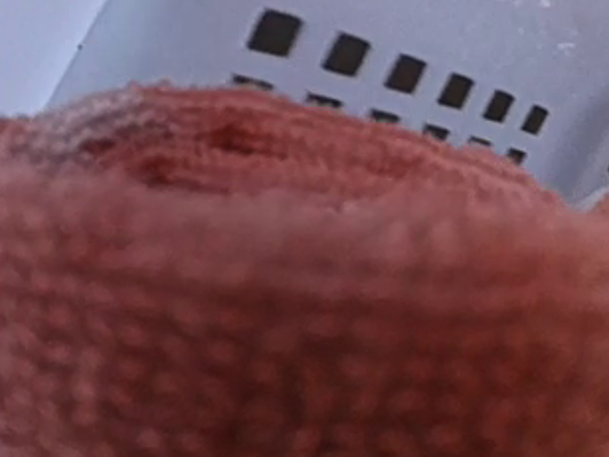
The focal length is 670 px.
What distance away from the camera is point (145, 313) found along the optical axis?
1.90 inches

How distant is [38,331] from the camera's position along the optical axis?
5.0 centimetres

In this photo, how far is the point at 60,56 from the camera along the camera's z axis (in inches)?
11.50

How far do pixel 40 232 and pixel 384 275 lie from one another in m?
0.026

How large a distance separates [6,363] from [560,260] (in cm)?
4.6

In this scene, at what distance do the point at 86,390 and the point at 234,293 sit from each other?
15 millimetres

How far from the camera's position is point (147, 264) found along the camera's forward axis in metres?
0.048

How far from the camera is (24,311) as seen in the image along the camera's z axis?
0.050m

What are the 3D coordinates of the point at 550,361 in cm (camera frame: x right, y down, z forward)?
(2.0, 1.1, 5.0)

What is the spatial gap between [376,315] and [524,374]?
0.013m

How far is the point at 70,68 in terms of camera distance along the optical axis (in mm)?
301

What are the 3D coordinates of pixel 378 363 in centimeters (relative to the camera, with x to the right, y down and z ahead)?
(0.6, 1.0, 4.9)

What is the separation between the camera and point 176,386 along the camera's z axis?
0.161ft

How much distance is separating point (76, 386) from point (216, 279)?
0.048 ft

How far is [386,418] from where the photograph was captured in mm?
50

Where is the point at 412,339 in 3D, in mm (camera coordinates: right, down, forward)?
(8, 8, 49)

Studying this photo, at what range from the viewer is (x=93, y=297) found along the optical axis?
4.8 cm
